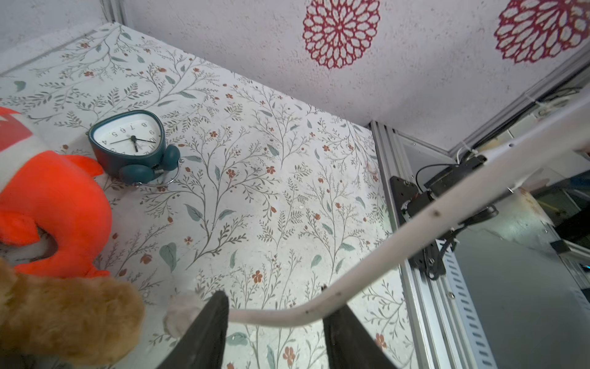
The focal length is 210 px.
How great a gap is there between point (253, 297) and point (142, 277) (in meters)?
0.128

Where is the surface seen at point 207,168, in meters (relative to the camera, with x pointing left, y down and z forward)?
(0.121, -0.022, 0.341)

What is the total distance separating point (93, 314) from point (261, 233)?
18.8 centimetres

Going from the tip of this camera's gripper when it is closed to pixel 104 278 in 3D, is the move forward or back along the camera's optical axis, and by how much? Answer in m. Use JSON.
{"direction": "forward", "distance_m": 0.098}

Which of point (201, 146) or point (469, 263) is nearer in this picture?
point (201, 146)

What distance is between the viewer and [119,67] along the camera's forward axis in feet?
1.361

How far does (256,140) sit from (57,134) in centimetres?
29.6

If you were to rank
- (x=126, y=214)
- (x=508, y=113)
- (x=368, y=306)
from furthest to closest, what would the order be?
(x=508, y=113) > (x=368, y=306) > (x=126, y=214)

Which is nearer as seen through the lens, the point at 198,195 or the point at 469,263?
the point at 198,195

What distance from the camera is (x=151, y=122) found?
0.962ft

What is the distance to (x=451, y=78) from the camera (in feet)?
1.685

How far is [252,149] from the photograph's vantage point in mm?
396

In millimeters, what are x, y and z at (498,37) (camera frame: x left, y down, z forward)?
(-470, -292, 445)

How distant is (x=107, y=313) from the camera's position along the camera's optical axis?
16.8 cm

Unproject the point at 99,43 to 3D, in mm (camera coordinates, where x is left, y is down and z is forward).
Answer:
(384, -277, 437)

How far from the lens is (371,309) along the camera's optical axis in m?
0.293

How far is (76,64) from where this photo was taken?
0.385m

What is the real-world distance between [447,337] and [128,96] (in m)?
0.643

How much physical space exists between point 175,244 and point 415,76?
63.2 cm

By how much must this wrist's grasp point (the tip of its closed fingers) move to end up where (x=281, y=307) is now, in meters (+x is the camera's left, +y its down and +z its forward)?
(0.000, 0.097, 0.164)

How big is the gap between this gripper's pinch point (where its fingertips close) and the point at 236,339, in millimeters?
181

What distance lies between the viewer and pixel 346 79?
1.822 feet

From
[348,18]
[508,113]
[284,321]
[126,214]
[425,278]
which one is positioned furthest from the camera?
[508,113]

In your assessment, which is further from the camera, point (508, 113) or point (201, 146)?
point (508, 113)

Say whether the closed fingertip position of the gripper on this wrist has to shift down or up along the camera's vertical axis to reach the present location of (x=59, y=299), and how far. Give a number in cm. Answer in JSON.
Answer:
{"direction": "down", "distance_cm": 3.6}

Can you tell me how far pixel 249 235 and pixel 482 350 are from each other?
39.1cm

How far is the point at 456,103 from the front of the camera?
1.815 ft
